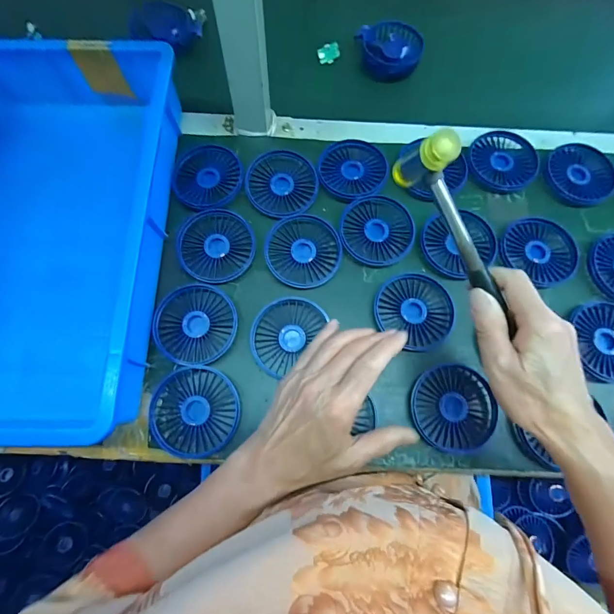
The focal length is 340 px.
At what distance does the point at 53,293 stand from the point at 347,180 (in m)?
0.432

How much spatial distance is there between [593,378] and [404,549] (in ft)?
1.035

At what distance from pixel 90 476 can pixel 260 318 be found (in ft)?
2.263

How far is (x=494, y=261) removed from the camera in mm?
391

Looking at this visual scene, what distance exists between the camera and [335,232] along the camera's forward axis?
0.396 meters

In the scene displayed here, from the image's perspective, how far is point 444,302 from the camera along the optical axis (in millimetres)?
382

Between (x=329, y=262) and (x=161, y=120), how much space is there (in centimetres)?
23.9

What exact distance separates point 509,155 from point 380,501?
1.453ft

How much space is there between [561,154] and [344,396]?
43.3 cm

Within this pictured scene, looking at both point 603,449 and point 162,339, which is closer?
point 603,449

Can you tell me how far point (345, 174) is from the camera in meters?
0.424

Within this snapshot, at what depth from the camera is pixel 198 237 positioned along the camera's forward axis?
391 millimetres

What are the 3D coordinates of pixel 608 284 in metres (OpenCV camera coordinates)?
(0.351, -0.026, 0.393)

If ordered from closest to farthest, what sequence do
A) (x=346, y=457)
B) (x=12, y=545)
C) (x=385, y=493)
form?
(x=385, y=493), (x=346, y=457), (x=12, y=545)

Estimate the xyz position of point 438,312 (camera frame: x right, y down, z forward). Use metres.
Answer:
(0.149, 0.006, 0.380)

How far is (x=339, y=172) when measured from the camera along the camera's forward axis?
42.4 centimetres

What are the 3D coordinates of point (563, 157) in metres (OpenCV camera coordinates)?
(0.328, -0.191, 0.431)

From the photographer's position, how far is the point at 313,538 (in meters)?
0.188

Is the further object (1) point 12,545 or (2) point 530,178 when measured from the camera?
(1) point 12,545

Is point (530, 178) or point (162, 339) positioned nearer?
point (162, 339)

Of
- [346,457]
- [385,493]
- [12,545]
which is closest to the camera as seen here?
[385,493]

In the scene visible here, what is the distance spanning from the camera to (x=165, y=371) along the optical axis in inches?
14.20

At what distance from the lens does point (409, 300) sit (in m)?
0.381
